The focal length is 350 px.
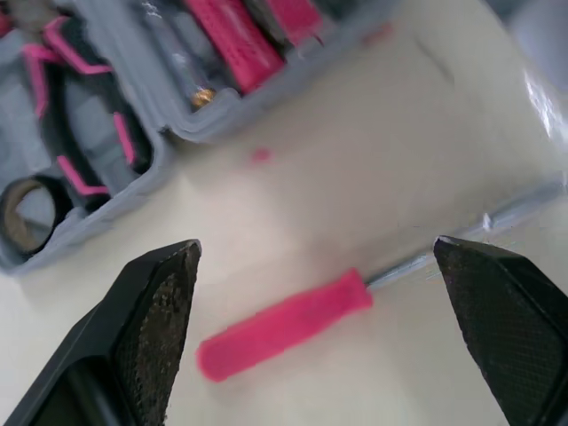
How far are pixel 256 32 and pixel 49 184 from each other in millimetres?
137

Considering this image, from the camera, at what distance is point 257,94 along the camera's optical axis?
0.16 metres

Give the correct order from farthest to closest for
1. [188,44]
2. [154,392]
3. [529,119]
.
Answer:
[188,44] → [529,119] → [154,392]

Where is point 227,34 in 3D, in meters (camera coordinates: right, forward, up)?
(-0.029, 0.165, 0.086)

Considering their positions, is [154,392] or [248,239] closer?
[154,392]

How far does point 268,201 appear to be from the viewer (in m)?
0.17

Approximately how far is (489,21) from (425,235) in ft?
0.31

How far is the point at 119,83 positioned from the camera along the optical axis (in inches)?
7.06

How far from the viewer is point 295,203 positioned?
0.544 ft

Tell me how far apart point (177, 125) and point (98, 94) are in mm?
56

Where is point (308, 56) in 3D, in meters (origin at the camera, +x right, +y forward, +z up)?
(0.009, 0.153, 0.070)

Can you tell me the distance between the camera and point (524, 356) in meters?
0.07

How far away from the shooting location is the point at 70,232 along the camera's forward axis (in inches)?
7.12

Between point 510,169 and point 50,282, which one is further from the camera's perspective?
point 50,282

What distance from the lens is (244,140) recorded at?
17.2 centimetres

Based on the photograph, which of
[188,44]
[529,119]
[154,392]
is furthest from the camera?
[188,44]

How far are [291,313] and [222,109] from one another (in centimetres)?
9.8

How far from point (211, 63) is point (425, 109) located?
0.340ft

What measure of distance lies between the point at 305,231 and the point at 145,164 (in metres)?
0.09

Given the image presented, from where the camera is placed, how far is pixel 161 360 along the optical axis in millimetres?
72

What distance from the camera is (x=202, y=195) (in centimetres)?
17.6

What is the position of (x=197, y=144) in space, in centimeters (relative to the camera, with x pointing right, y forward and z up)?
(-4.6, 17.7, 3.6)
